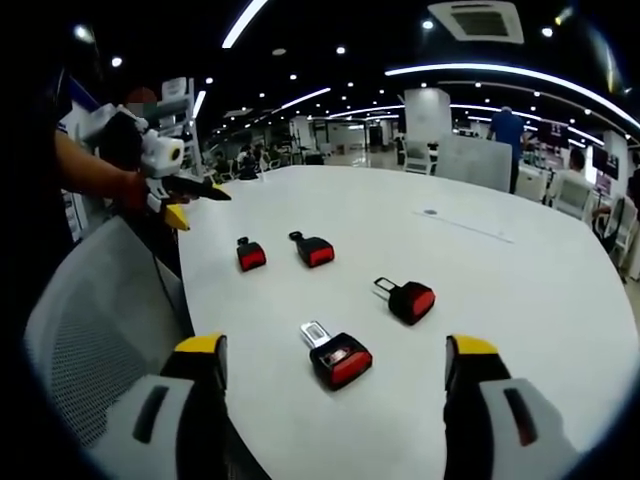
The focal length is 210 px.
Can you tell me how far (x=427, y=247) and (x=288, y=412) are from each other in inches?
14.32

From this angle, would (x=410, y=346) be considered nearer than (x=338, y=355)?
No

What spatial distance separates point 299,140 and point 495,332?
21.476 ft

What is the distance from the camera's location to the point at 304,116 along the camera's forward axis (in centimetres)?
570.6

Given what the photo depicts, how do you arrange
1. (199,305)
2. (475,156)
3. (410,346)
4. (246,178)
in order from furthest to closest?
(246,178) > (475,156) > (199,305) > (410,346)

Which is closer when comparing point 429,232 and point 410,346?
point 410,346

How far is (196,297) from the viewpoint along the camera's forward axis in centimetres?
30.5

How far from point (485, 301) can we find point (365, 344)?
0.189 meters

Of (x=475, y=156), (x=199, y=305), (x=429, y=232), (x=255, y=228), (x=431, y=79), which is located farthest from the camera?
(x=431, y=79)

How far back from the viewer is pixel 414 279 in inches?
12.02

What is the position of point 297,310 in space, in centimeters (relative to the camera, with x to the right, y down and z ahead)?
(-4.0, 8.6, 27.3)

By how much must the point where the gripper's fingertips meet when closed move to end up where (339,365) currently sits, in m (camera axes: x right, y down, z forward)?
(0.007, 0.045, 0.042)

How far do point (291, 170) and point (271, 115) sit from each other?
5.447 meters

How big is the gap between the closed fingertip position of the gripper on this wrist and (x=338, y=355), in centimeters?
6.6

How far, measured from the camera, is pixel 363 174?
112.8 cm

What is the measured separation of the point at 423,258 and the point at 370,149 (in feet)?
20.084

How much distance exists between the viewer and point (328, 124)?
5.728m

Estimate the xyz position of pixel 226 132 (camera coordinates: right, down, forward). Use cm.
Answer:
(-315.2, -355.4, 538.1)

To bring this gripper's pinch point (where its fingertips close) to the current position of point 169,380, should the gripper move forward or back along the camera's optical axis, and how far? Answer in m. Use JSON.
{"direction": "back", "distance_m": 0.050}

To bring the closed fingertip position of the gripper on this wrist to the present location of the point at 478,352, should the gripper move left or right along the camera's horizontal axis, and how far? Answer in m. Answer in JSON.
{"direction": "right", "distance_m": 0.094}

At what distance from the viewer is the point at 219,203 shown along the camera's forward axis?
897mm

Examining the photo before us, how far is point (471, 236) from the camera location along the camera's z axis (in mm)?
404

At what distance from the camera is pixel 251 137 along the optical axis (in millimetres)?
5682

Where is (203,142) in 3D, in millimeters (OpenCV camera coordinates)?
(-3814, -3194, 5134)

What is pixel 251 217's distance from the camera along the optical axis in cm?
63.9

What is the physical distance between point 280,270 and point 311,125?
6.601 metres

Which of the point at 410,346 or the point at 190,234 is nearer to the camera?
the point at 410,346
